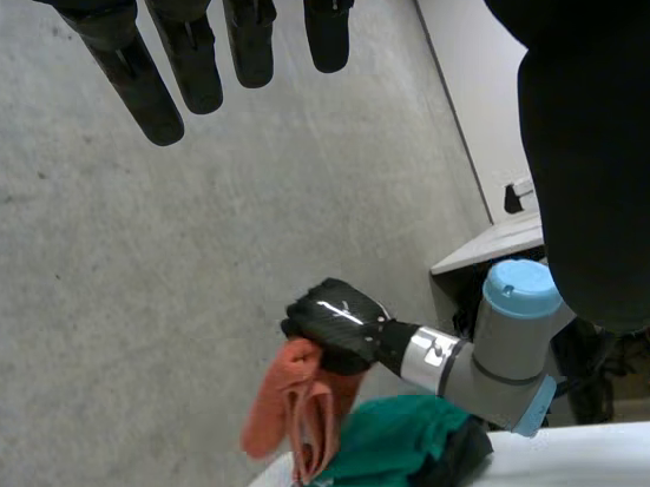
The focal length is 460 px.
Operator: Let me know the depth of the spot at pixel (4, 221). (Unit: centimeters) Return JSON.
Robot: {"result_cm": 62}
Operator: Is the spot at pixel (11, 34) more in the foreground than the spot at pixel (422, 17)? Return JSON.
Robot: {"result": true}
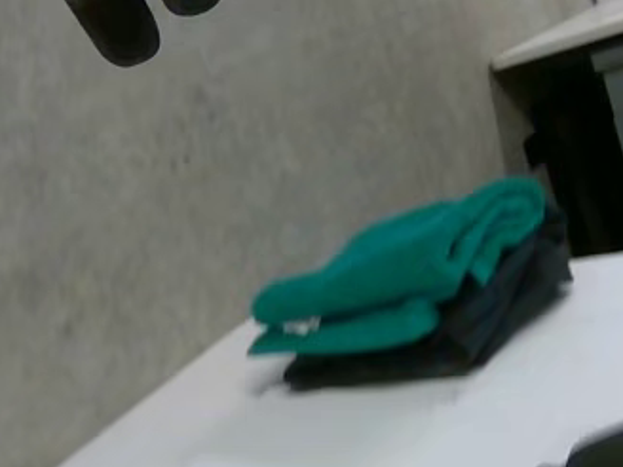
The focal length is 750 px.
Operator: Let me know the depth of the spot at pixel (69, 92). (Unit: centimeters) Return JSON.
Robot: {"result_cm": 78}
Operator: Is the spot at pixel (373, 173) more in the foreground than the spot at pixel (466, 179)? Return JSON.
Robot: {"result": true}
